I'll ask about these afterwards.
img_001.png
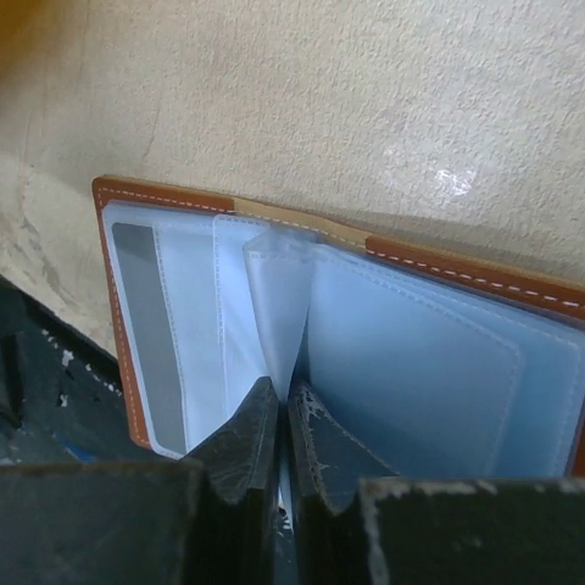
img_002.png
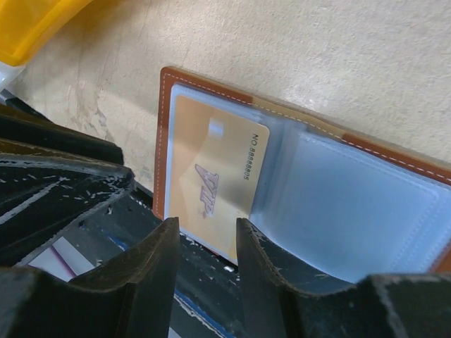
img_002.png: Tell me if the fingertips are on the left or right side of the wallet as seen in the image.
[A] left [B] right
A

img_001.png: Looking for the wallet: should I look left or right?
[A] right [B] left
A

